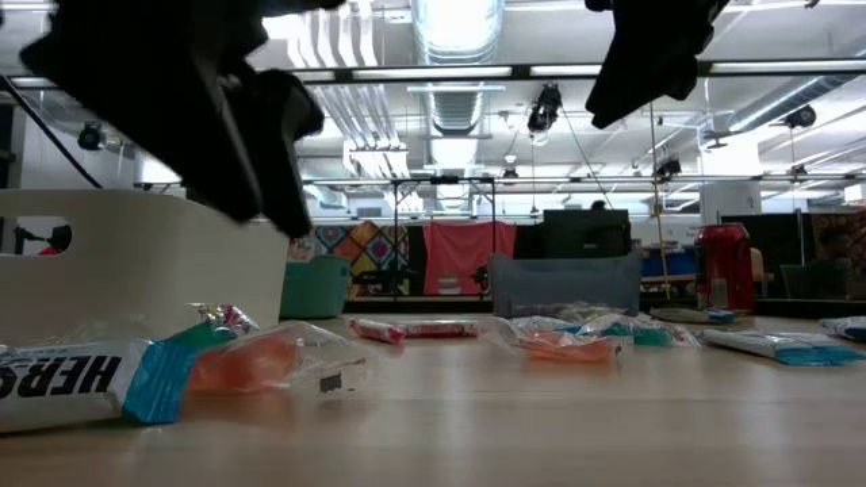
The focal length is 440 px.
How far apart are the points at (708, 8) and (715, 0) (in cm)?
0.6
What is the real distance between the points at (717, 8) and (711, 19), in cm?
0.8
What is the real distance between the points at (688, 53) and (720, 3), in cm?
6.1
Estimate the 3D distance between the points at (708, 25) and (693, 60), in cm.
4.9
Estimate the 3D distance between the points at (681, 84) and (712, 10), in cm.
7.4
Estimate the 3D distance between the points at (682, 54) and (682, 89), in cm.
3.0
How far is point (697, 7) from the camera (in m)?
0.325
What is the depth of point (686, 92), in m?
0.401
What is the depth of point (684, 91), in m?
0.393
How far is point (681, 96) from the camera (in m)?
0.401
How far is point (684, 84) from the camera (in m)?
0.386
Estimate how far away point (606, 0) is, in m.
0.387
